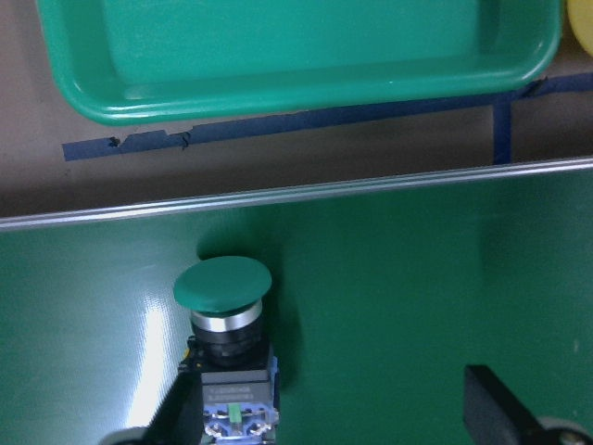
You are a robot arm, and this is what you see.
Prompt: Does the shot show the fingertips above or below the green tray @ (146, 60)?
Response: Below

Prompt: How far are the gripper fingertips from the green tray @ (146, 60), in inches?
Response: 7.4in

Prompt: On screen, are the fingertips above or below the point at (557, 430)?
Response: Above

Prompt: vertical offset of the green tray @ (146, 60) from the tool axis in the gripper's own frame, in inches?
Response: Up 5.5in

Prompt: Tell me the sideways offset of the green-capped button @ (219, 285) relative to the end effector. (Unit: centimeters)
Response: Left 4.5cm

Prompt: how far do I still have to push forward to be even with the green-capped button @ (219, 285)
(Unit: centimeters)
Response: 1.9cm

